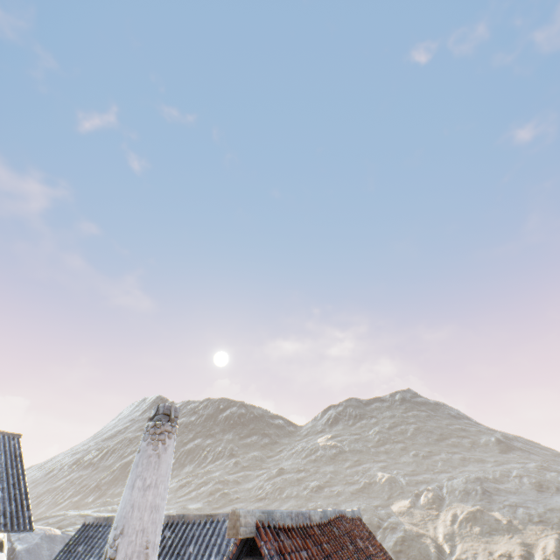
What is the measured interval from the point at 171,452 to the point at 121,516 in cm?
127

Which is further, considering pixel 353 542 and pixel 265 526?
pixel 353 542

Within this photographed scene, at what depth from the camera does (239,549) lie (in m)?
4.36

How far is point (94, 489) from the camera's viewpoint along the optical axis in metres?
75.6

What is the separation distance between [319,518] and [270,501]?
57.0 metres

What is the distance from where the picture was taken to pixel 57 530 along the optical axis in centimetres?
2708

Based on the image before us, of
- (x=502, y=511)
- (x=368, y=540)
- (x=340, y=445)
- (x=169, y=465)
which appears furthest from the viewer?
(x=340, y=445)

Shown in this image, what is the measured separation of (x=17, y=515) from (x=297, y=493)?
56.0 meters

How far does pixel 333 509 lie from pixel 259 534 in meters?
4.61

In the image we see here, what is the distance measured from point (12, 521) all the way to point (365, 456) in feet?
251

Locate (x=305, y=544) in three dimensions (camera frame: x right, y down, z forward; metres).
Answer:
(0.48, 4.97, 5.26)

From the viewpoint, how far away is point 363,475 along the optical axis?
5809 centimetres

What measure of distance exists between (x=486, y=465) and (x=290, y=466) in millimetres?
41769

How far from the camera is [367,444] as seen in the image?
76125 millimetres

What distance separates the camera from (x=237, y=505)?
5175cm

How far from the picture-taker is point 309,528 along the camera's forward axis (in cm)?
588

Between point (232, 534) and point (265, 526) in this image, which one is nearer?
point (232, 534)

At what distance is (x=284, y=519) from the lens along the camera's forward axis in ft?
17.2

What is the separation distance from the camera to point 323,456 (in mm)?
70938

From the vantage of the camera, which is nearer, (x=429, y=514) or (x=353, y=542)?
(x=353, y=542)

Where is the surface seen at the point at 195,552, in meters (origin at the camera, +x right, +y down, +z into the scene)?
(-2.04, 6.57, 6.75)

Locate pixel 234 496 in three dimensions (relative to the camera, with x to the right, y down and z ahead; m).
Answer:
(-8.97, 43.12, 55.75)

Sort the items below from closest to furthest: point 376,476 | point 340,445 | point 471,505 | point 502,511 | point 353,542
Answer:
point 353,542 < point 502,511 < point 471,505 < point 376,476 < point 340,445
